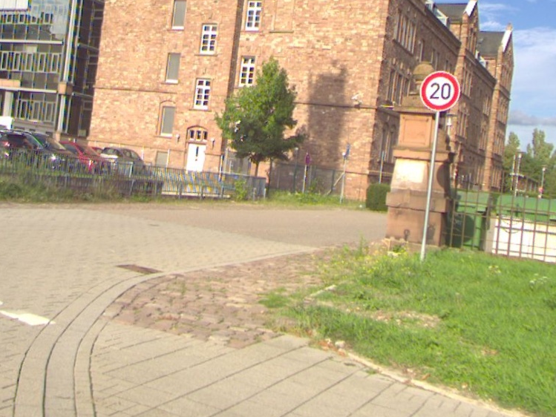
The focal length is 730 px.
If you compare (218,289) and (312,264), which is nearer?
(218,289)

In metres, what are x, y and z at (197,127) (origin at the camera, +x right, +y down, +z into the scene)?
(-5.71, -5.45, 50.87)

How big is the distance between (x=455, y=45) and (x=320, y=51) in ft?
80.1

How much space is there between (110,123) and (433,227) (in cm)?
4391

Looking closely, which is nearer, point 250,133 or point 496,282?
point 496,282

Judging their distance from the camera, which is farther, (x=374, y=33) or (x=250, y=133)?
(x=374, y=33)

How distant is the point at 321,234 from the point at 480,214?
4.33m

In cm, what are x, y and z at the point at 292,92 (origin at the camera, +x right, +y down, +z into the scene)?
(76, -629, 4111)

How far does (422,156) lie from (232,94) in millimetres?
28805

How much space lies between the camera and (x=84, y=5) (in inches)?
2232

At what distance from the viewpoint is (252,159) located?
136 feet

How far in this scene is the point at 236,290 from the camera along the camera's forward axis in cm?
882

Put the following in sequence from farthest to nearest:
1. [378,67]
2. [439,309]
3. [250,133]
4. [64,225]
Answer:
1. [378,67]
2. [250,133]
3. [64,225]
4. [439,309]

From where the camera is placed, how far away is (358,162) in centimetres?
4658

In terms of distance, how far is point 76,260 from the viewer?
31.3 ft

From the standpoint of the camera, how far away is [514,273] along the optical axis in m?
11.6

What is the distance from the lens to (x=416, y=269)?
34.8 feet

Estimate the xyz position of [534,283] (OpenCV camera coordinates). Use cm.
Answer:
(343, 95, 1040)

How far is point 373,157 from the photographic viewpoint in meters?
46.6

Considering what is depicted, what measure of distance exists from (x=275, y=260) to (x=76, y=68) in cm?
4940

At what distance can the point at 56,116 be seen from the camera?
185 ft

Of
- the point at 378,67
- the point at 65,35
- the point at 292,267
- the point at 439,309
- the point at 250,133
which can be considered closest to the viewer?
the point at 439,309

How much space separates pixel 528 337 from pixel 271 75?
3530 centimetres
